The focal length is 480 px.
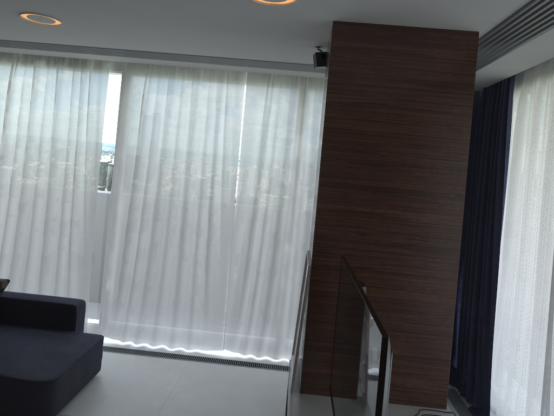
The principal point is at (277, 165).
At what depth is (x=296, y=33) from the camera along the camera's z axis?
2.94 meters

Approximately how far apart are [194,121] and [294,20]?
1881 millimetres

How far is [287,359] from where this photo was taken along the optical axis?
170 inches

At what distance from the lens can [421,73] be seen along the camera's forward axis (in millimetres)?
2603

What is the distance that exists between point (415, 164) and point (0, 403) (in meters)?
2.87

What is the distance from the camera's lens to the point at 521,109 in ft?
11.5

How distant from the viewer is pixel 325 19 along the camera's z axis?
8.59 feet

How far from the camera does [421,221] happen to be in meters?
2.59

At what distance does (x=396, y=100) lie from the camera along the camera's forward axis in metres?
2.61

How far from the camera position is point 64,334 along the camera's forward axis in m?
3.64

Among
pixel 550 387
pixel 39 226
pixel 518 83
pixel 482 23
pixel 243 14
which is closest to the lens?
pixel 482 23

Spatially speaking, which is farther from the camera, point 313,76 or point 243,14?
point 313,76

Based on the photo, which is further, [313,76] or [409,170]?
[313,76]

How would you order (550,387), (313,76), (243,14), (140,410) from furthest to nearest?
(313,76)
(140,410)
(550,387)
(243,14)

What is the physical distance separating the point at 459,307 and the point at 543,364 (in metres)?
1.24

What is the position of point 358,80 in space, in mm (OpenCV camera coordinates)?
(446, -464, 2617)

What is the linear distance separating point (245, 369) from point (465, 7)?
10.7 ft

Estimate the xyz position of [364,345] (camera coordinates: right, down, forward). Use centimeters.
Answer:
(29, 59, 156)

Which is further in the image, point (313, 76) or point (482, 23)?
point (313, 76)

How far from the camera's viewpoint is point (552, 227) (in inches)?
119

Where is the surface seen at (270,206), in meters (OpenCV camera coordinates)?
(-0.06, 0.37, 4.34)

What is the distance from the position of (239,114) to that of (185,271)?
4.94 ft

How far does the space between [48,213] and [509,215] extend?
3931mm
